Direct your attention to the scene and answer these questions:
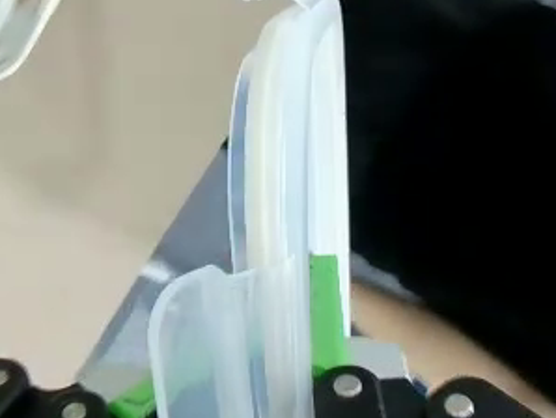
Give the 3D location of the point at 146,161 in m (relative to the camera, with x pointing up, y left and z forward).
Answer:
(0.041, 0.115, 0.587)

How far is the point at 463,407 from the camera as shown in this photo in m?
0.103

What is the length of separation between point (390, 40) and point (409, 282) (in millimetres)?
264

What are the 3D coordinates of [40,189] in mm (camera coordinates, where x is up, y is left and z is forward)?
(14, 197, 540)

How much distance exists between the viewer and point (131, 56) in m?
0.533

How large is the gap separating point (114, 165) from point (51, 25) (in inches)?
5.42

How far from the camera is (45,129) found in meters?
0.519

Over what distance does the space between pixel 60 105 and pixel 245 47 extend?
0.565 feet

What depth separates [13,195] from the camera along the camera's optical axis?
1.733 feet

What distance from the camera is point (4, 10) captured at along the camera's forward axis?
0.454 m

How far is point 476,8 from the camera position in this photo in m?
0.674

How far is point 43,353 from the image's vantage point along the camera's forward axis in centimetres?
61.6

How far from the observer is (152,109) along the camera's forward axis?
567 millimetres

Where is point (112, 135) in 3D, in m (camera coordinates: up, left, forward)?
(0.061, 0.139, 0.557)

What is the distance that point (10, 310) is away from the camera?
1.882ft
